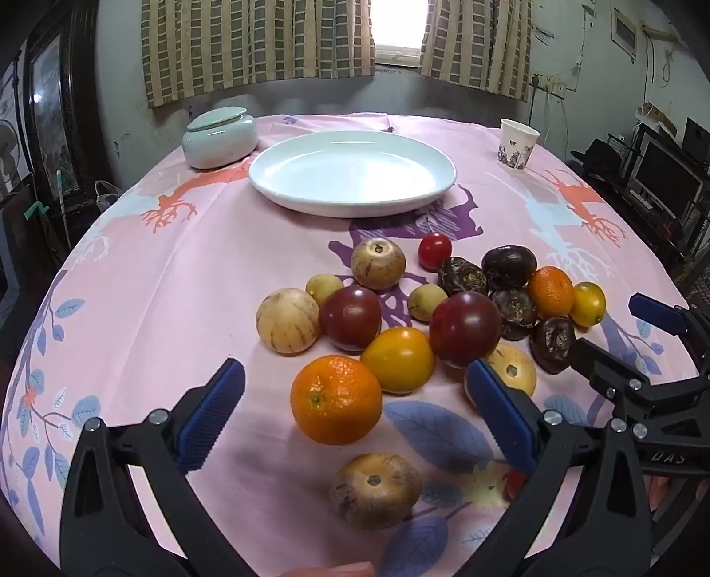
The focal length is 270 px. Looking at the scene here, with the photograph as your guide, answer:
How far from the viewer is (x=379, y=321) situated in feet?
0.53

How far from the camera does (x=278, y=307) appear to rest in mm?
157

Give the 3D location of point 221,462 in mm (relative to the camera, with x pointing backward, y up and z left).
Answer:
(-114, -102, 75)

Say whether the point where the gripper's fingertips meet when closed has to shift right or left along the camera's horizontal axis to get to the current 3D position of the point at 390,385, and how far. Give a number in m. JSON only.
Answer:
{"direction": "right", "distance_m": 0.019}

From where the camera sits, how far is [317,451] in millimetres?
126

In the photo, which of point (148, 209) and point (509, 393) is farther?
point (148, 209)

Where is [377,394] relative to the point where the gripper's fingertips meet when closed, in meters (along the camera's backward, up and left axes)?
(0.008, -0.020, -0.011)

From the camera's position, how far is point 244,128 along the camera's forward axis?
14.53 inches

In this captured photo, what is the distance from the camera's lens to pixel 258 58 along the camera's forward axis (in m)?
0.65

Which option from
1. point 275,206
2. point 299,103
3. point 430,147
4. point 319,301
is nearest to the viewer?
point 319,301

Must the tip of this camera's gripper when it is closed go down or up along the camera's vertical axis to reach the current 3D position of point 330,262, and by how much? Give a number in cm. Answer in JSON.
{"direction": "up", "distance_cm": 5.1}

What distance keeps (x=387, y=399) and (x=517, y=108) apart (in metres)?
1.30

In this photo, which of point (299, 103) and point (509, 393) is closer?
point (509, 393)

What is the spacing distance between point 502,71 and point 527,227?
0.84m

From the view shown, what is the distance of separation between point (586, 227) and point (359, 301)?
0.36 meters

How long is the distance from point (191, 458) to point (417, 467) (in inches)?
4.50

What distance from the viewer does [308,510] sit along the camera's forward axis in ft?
0.33

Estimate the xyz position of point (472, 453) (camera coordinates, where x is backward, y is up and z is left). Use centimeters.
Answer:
(-12.3, -9.9, -6.8)

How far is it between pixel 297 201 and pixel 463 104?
106.3 centimetres

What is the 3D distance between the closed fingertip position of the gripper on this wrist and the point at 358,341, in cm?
2.5

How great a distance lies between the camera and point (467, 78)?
27.74 inches

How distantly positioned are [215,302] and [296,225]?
11.1 centimetres

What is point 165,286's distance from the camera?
202 millimetres

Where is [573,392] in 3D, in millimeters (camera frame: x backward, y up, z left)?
(-140, -82, -162)

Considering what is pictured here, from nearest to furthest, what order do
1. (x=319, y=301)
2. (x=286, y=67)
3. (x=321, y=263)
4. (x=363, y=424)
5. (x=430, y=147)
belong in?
(x=363, y=424) → (x=319, y=301) → (x=321, y=263) → (x=430, y=147) → (x=286, y=67)

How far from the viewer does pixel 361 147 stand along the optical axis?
15.45 inches

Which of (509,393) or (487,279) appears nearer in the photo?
(509,393)
